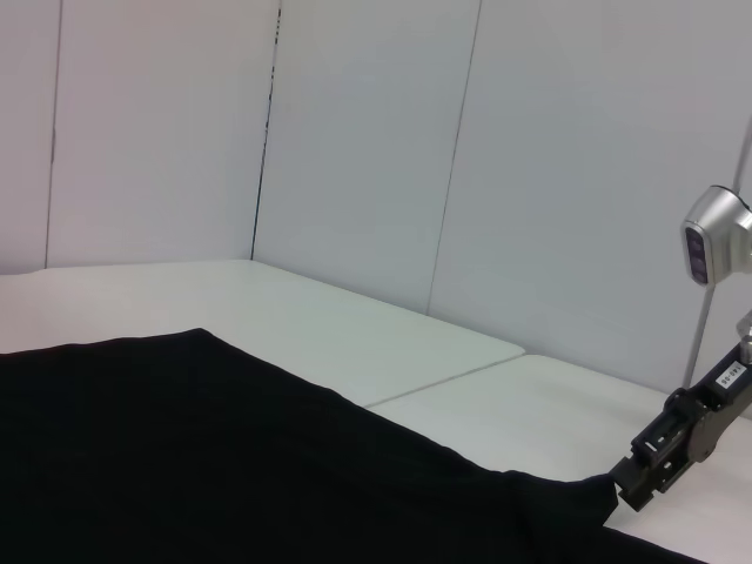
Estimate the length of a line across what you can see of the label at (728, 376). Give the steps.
Actual span: about 2.2 cm
Opposite edges: (720, 385), (741, 364)
Apparent span = sqrt((741 - 720)^2 + (385 - 364)^2) = 30 px
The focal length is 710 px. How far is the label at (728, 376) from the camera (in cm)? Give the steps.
Distance from the camera = focal length * actual span / apparent span = 710 * 2.2 / 30 = 52.1 cm
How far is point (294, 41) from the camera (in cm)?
119.1
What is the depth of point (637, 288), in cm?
91.0
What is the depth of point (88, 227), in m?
1.036
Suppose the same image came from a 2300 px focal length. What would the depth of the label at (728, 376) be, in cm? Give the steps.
Distance from the camera = focal length * actual span / apparent span = 2300 * 2.2 / 30 = 168.7 cm
